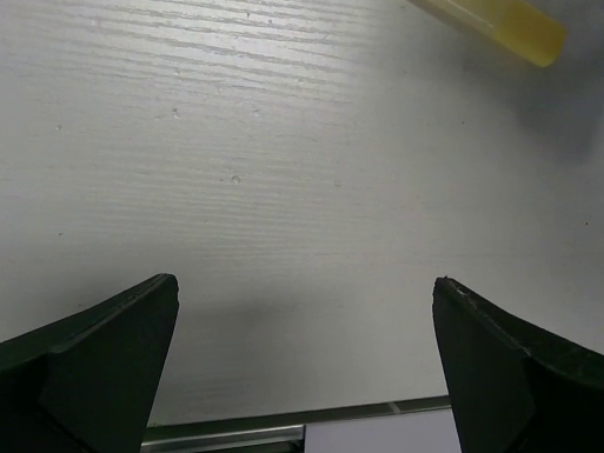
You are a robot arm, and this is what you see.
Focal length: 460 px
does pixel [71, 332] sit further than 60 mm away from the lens Yes
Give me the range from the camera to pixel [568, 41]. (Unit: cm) Around 26.8 cm
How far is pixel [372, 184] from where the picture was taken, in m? Around 0.252 m
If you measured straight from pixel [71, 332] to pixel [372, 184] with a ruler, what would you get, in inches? Around 7.2 in
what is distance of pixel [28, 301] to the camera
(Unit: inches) Around 8.6 in
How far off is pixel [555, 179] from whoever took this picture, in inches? Around 11.2 in
